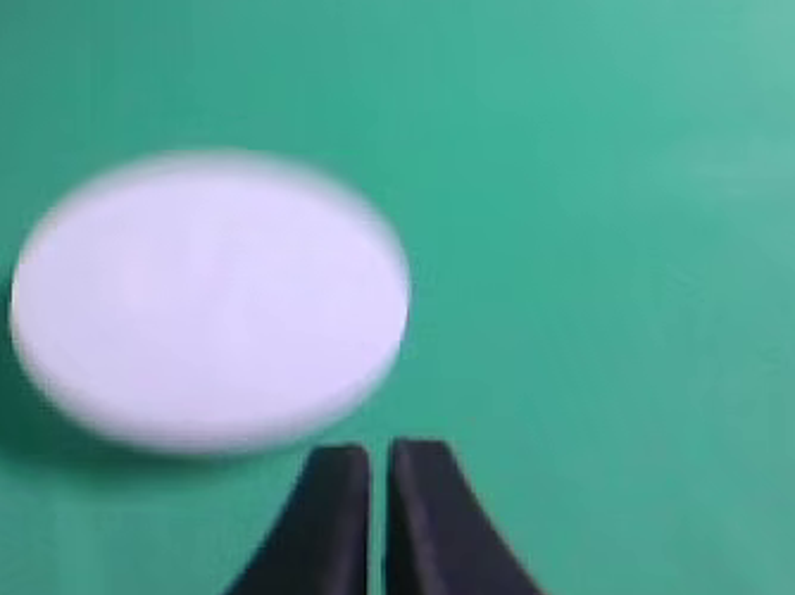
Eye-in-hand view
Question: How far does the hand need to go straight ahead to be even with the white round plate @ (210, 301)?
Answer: About 21.7 centimeters.

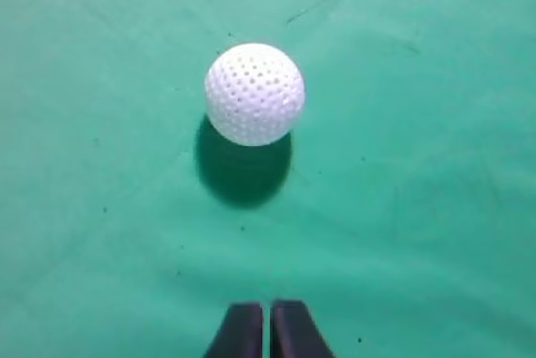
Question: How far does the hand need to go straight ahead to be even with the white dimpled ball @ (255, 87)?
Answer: About 12.7 centimeters.

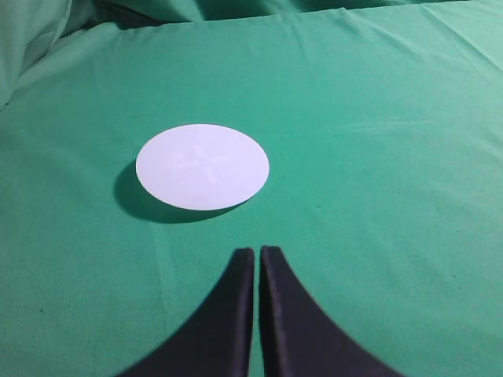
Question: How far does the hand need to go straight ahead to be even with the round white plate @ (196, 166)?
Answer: About 22.2 centimeters.

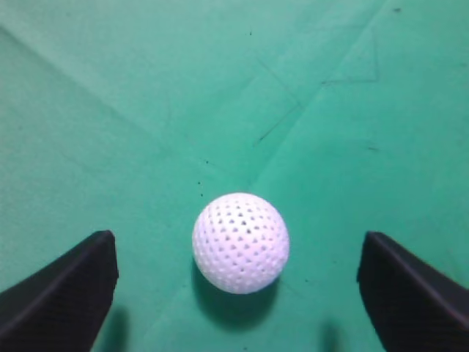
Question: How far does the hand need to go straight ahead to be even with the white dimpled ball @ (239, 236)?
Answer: About 1.3 centimeters.

